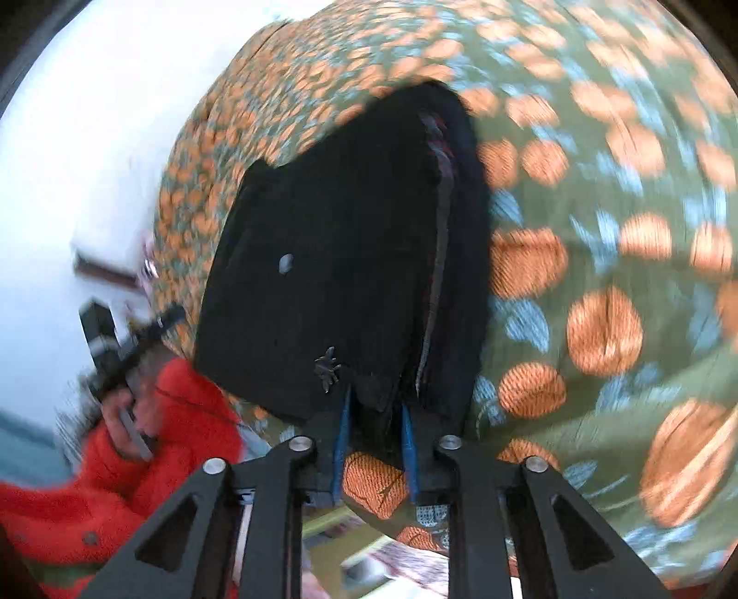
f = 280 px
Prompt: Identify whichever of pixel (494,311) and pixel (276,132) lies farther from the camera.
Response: pixel (276,132)

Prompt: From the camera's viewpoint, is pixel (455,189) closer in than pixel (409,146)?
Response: yes

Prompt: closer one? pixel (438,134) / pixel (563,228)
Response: pixel (563,228)

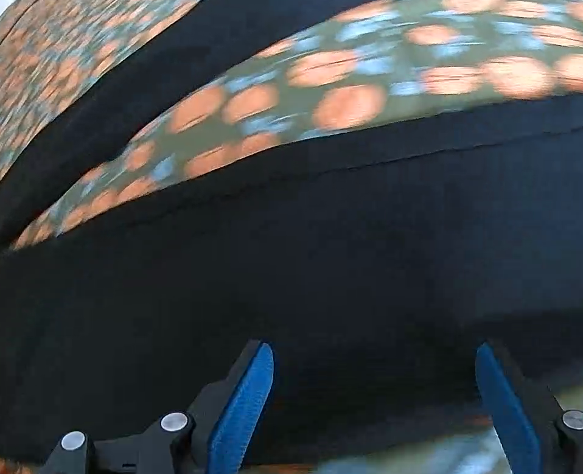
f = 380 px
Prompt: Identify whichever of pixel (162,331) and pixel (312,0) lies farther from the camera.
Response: pixel (312,0)

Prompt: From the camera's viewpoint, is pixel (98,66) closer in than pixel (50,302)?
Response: no

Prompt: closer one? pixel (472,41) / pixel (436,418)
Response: pixel (436,418)

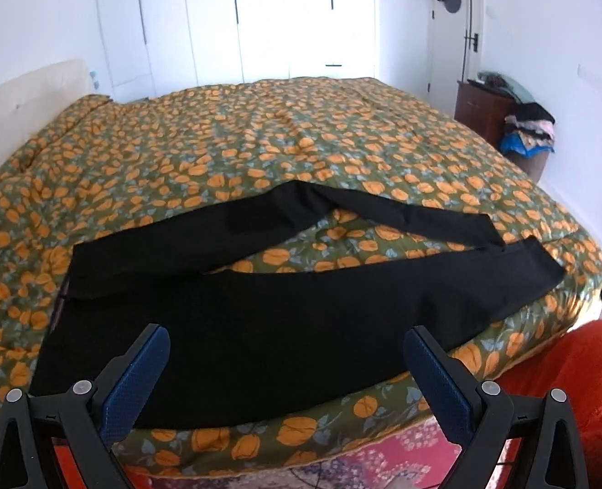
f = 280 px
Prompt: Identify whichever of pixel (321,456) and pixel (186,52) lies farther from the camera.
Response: pixel (186,52)

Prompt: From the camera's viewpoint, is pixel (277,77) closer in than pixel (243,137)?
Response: no

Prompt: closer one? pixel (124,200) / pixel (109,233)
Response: pixel (109,233)

